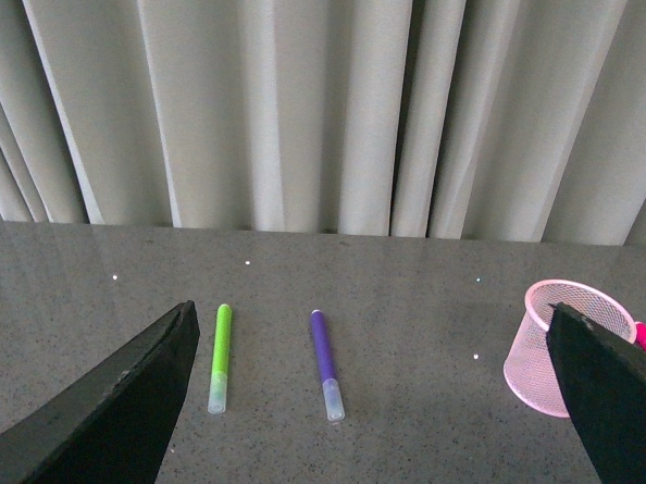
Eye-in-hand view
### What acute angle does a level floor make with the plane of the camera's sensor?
approximately 57°

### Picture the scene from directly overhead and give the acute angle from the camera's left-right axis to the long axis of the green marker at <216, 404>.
approximately 83°

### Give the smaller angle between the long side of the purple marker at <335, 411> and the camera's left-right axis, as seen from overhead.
approximately 81°

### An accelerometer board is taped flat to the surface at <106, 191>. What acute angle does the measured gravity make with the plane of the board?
approximately 5°

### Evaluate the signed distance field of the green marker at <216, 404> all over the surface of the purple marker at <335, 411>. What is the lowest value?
approximately 3.4 inches

